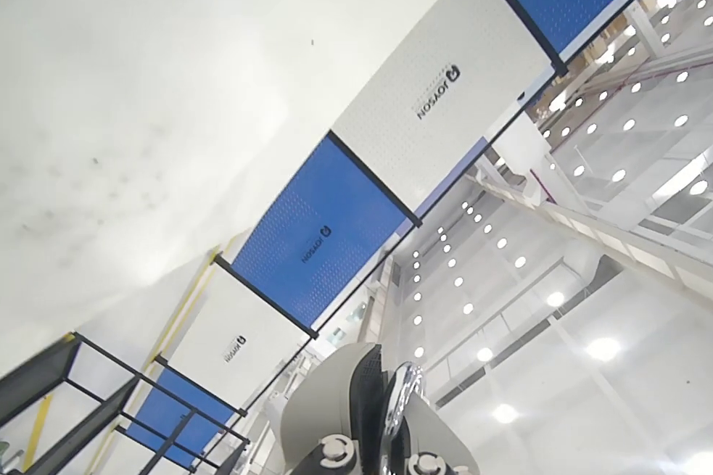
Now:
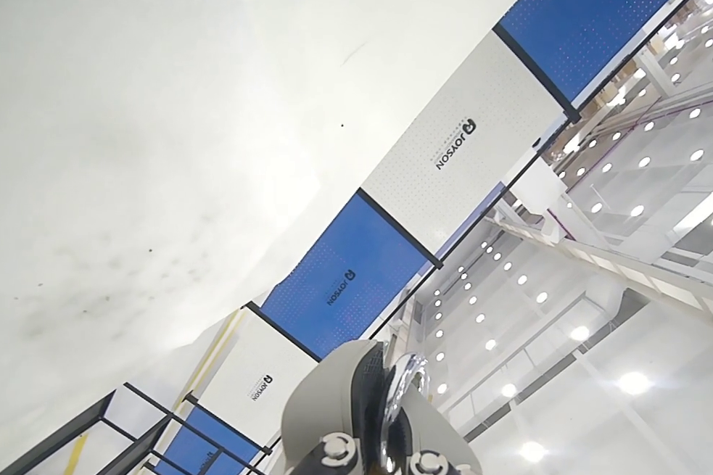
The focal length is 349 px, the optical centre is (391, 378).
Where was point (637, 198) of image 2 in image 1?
[620, 162]
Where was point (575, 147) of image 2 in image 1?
[561, 105]
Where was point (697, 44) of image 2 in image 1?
[689, 4]
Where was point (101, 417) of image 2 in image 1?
[65, 378]
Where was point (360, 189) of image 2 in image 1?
[332, 133]
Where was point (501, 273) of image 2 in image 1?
[481, 236]
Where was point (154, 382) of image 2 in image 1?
[120, 342]
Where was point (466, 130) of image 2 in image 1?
[450, 77]
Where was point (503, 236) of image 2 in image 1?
[484, 196]
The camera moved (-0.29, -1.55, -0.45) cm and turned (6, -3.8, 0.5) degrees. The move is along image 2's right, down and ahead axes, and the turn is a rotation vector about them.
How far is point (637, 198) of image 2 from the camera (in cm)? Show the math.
In image 1: (620, 162)
Lens distortion: too large to triangulate
Estimated depth ≈ 553.5 cm
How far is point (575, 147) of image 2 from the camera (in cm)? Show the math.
In image 1: (561, 105)
Lens distortion: too large to triangulate
Estimated depth ≈ 650.5 cm
